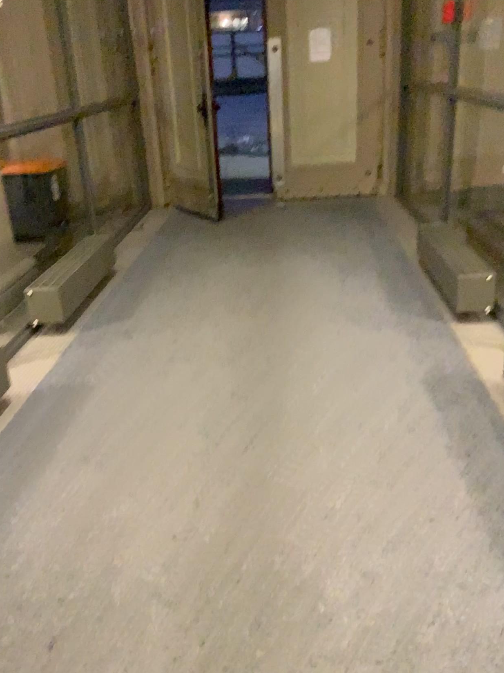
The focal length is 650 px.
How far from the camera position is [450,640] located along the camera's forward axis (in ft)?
5.53

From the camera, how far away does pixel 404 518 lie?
2116mm

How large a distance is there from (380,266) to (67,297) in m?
2.04

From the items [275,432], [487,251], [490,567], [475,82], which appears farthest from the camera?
[475,82]

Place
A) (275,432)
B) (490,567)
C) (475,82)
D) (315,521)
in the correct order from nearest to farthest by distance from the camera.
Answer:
(490,567) → (315,521) → (275,432) → (475,82)

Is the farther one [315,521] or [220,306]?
[220,306]

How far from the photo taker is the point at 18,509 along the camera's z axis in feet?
7.38

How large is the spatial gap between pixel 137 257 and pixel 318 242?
137cm

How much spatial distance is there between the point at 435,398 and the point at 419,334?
2.20 feet

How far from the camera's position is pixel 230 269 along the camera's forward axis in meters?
4.47

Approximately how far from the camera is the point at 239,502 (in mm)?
2226

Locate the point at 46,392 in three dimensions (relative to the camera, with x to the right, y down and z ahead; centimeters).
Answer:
(-95, 26, 302)

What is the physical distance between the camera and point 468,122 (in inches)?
185

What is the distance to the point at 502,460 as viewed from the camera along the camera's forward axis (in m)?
2.35

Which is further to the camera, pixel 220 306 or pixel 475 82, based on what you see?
pixel 475 82

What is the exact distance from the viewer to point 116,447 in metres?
2.57

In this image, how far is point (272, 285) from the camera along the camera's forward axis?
4143 mm

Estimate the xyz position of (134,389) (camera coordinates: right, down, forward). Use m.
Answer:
(-0.54, 0.24, 2.99)

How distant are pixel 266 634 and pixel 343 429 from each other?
1.02 metres

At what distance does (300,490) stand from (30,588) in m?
0.91

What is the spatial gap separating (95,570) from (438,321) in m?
2.29

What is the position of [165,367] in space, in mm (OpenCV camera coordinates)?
(-421, 153, 3172)

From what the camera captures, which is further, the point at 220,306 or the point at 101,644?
the point at 220,306
